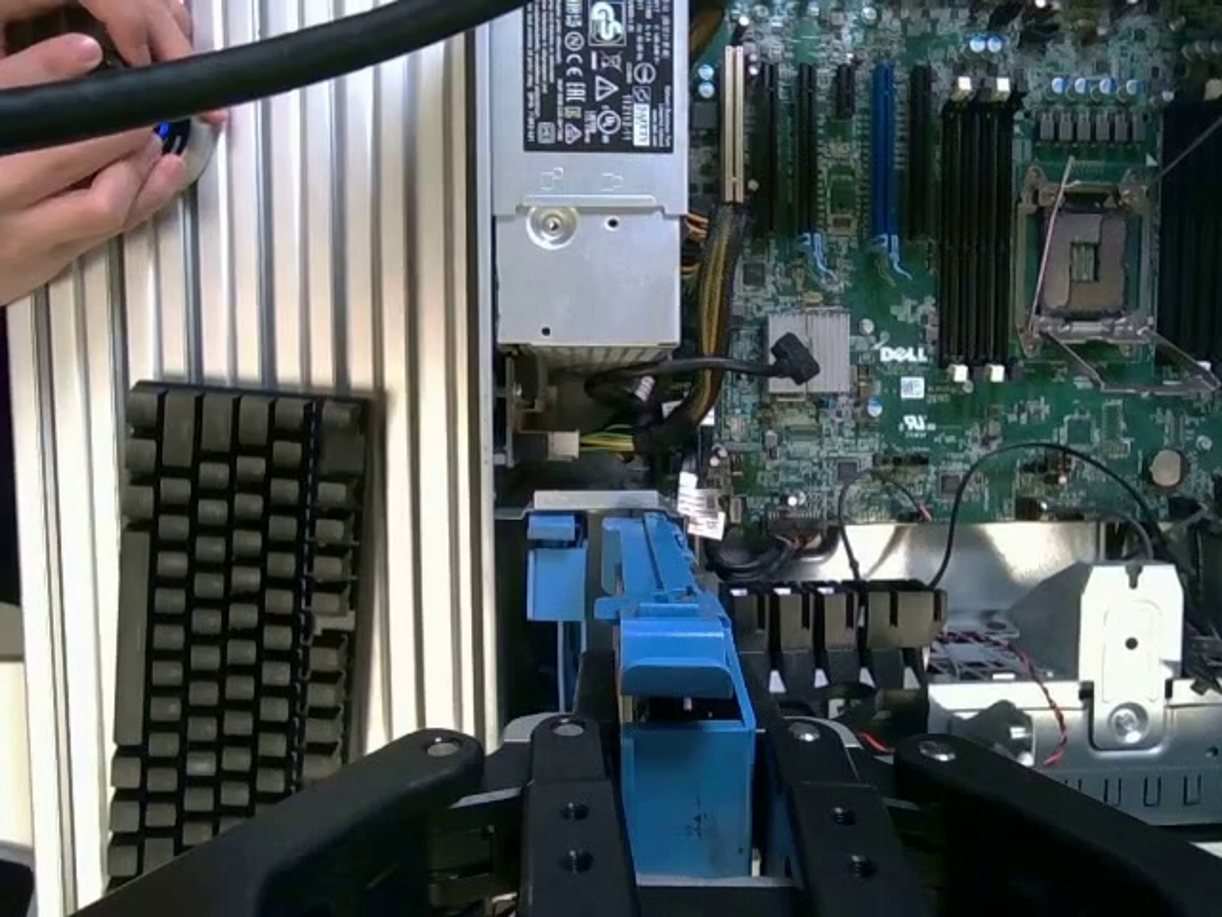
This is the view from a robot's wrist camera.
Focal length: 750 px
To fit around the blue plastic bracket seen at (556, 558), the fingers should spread 2.1 centimetres.
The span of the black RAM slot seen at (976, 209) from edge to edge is 3.8 centimetres.
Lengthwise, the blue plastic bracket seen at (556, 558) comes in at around 3.9 centimetres.
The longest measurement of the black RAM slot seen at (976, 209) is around 14.2 centimetres.
